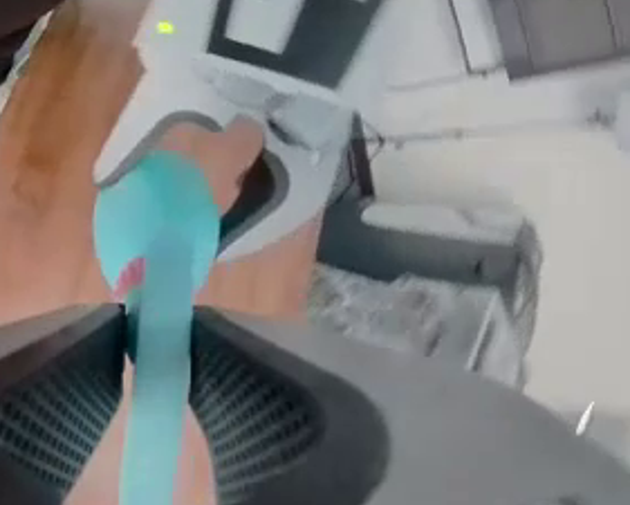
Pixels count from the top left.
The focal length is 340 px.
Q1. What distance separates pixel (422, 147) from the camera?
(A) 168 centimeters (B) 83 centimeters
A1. A

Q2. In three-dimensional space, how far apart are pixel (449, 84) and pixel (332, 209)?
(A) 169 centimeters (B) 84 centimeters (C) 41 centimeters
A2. B

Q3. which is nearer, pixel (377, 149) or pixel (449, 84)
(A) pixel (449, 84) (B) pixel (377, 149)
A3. A

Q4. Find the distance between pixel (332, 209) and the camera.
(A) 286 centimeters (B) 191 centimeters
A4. B

